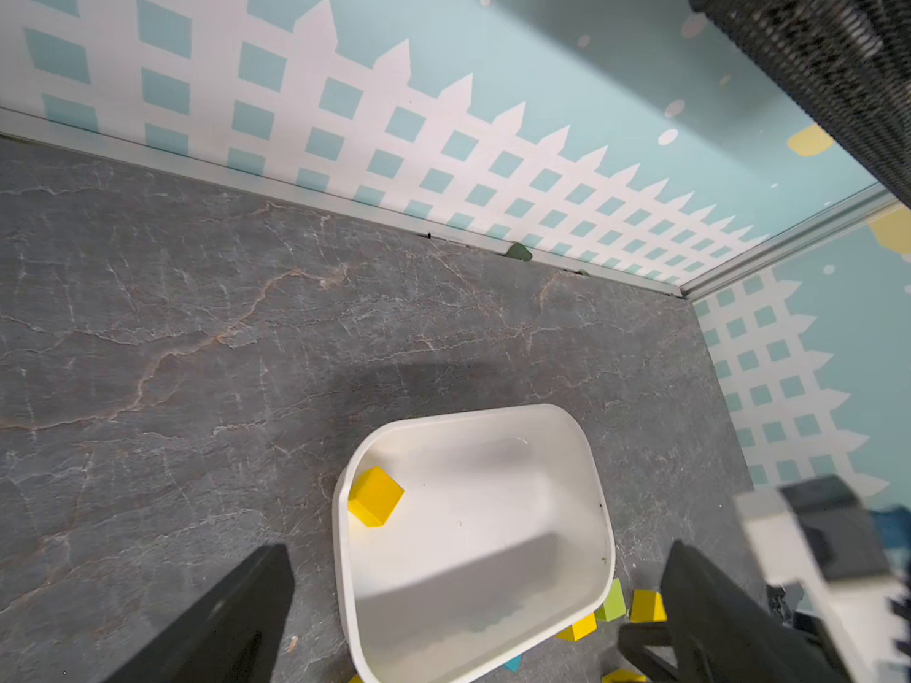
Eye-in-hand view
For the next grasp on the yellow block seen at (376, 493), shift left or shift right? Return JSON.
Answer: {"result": "left"}
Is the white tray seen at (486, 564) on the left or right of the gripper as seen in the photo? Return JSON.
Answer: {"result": "right"}
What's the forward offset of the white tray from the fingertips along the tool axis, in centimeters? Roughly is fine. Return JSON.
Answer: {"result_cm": 18}
